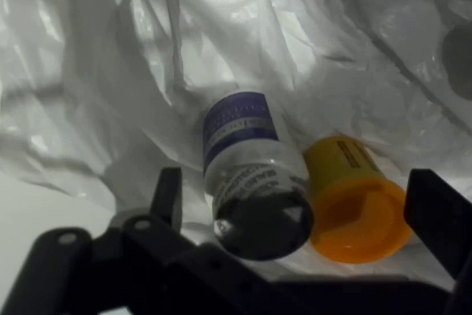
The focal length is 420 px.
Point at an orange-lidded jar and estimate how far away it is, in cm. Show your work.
Position in the image: (358, 221)
Edges: (354, 139), (362, 263)
Apparent span = sqrt((362 - 354)^2 + (263 - 139)^2) = 124 px
True span: about 6.4 cm
Depth = focal length * true span / apparent span = 420 * 6.4 / 124 = 21.7 cm
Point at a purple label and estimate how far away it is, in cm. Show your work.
Position in the image: (243, 129)
Edges: (203, 139), (269, 110)
Apparent span = sqrt((269 - 203)^2 + (139 - 110)^2) = 72 px
True span: about 3.4 cm
Depth = focal length * true span / apparent span = 420 * 3.4 / 72 = 19.8 cm
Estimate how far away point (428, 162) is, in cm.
24.4
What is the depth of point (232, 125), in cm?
19.0
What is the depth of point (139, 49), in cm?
18.5
